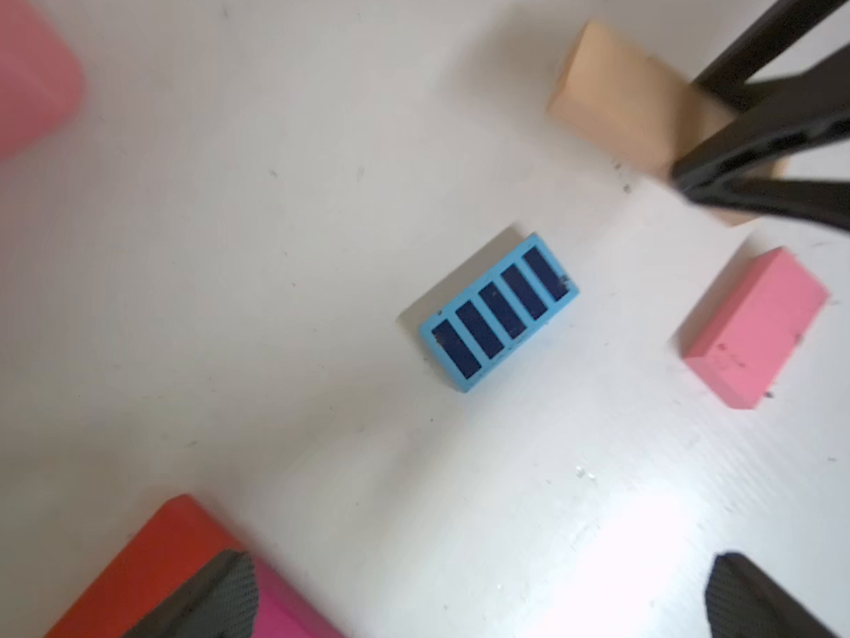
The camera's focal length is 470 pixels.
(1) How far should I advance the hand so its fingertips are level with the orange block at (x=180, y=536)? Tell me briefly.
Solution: 0.035 meters along the approach axis.
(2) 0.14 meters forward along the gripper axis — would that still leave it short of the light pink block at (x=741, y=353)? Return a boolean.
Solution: False
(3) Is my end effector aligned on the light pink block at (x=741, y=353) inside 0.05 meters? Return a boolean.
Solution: False
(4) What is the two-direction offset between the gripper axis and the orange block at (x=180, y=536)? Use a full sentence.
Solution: It's 0.092 meters to the left and 0.033 meters down in the gripper's frame.
